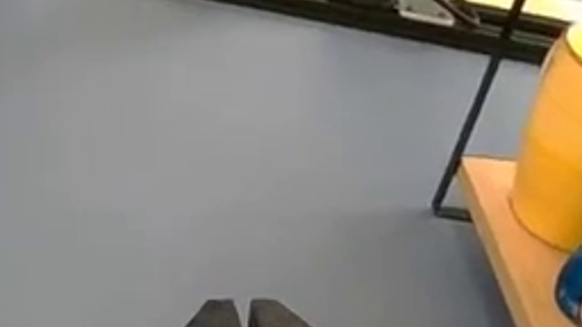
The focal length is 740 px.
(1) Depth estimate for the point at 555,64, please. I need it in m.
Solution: The point at 555,64 sits about 0.394 m away.
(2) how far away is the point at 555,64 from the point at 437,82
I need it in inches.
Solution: 10.7 in
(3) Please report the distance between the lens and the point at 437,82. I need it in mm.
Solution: The depth is 667 mm.
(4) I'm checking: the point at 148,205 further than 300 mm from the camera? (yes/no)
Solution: yes
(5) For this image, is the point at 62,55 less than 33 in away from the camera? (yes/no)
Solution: yes
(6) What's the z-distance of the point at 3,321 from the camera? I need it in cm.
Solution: I'd estimate 35.3 cm.
